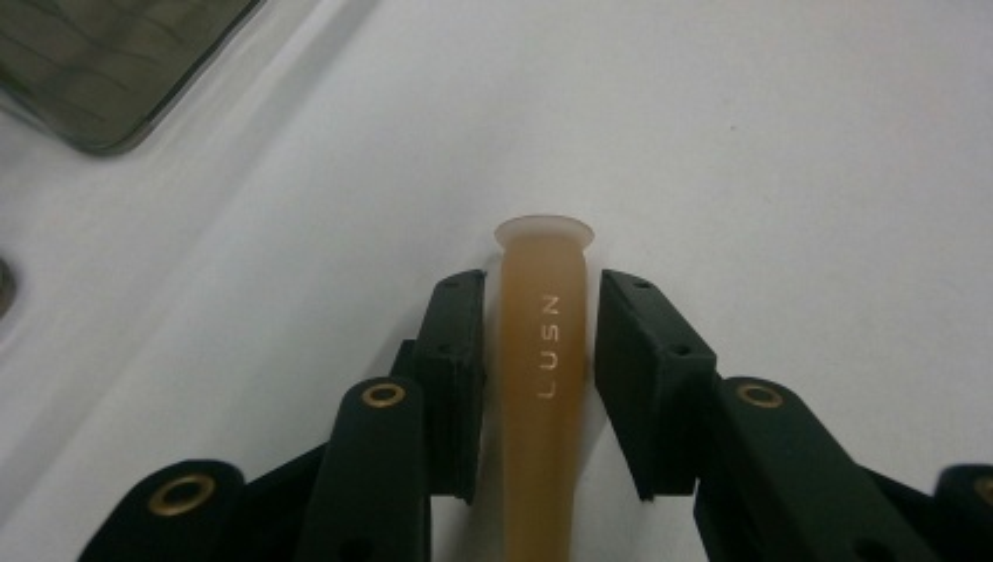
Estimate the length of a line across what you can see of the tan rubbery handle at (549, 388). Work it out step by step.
True size: about 1.4 cm
Endpoints: (500, 388), (584, 388)
Size in pixels = 584 - 500 = 84 px
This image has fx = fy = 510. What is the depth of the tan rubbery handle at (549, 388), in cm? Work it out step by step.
Depth = focal length * true size / size in pixels = 510 * 1.4 / 84 = 8.5 cm
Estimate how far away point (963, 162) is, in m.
0.132
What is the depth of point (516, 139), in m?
0.131
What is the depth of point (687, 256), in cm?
12.1
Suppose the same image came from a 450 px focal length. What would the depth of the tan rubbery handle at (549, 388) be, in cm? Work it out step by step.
Depth = focal length * true size / size in pixels = 450 * 1.4 / 84 = 7.5 cm
